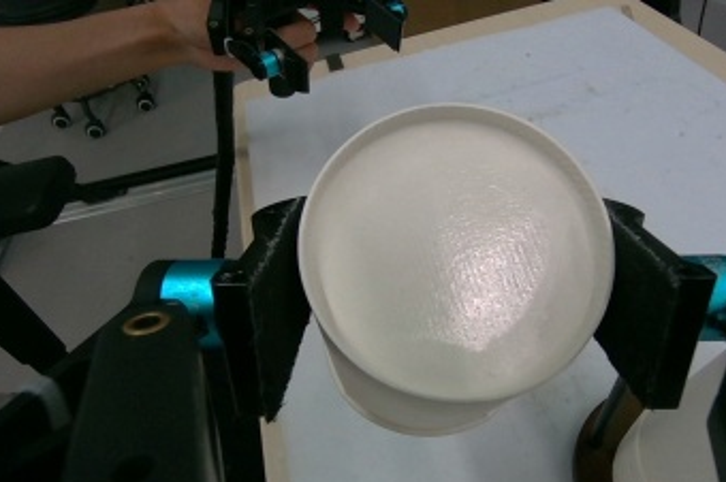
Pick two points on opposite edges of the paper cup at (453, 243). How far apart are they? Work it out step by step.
Real span ≈ 6.2 cm
Edge pixels: (407, 112), (507, 398)
Apparent span = √((507 - 407)² + (398 - 112)²) = 303 px
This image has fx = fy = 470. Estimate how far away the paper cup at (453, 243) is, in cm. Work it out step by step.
Depth = focal length × real span / apparent span = 470 × 6.2 / 303 = 9.6 cm
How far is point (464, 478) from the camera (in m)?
0.272
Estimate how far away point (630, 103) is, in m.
0.485
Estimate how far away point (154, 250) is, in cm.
137.0
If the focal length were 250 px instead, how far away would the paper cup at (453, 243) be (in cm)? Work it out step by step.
Depth = focal length × real span / apparent span = 250 × 6.2 / 303 = 5.1 cm
